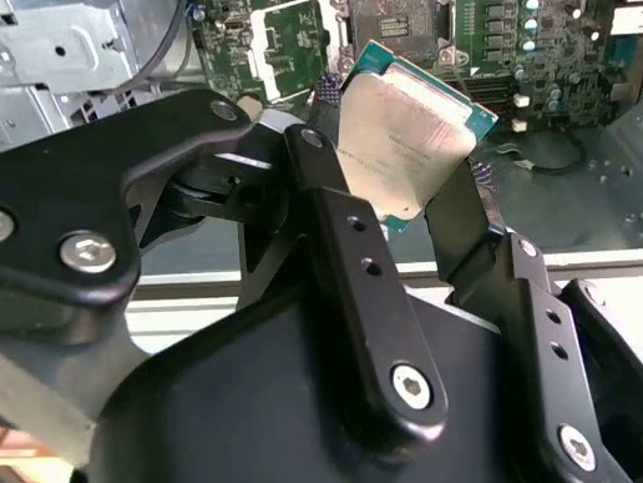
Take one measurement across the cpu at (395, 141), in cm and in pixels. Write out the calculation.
True span ~ 3.8 cm
Endpoints: (339, 106), (449, 175)
Span in the image = sqrt((449 - 339)**2 + (175 - 106)**2) = 130 px
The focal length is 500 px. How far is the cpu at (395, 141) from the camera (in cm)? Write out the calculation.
Distance from the camera = focal length * true span / span in the image = 500 * 3.8 / 130 = 14.6 cm
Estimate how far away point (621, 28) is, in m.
0.308
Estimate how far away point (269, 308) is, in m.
0.071
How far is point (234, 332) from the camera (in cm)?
6.5
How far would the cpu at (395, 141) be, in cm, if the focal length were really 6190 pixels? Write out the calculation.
Distance from the camera = focal length * true span / span in the image = 6190 * 3.8 / 130 = 180.9 cm
